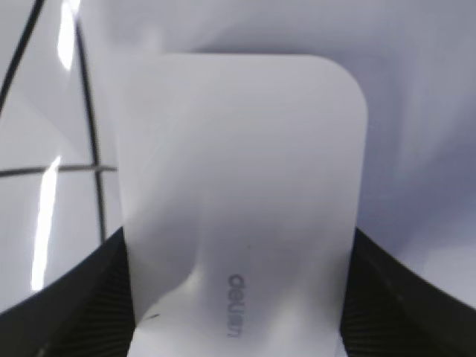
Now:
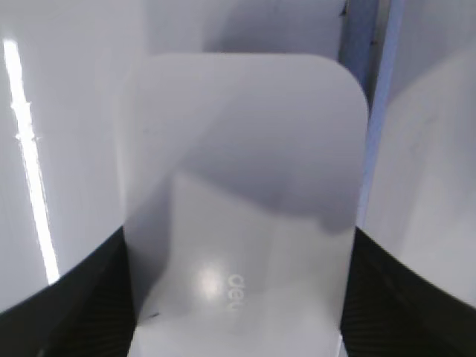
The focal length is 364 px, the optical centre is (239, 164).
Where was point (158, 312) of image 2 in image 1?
moved
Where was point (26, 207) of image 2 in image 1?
out of view
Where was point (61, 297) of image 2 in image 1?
on the gripper
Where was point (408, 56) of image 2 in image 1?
out of view
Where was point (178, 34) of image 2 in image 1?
out of view
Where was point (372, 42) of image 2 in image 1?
out of view
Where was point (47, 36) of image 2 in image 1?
out of view
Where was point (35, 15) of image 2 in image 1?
out of view
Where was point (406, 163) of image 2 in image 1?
out of view
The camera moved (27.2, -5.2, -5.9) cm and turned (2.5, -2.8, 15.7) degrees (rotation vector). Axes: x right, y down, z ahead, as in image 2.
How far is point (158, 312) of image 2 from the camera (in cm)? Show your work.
In image 1: it moved, so can't triangulate
Depth by eye ≈ 10.7 cm
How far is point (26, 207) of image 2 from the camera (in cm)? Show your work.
In image 1: out of view, so can't triangulate
Depth by eye ≈ 15.5 cm
